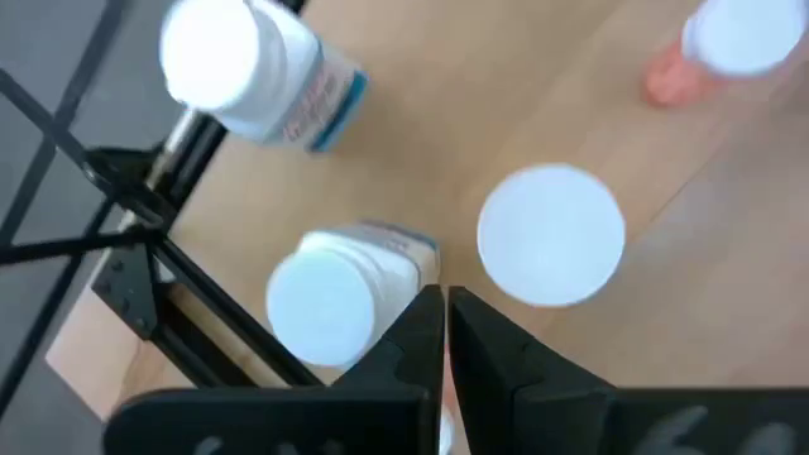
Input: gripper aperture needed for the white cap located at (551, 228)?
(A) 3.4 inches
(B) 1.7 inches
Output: B
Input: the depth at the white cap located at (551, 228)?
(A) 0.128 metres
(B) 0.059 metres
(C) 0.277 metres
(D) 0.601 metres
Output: A
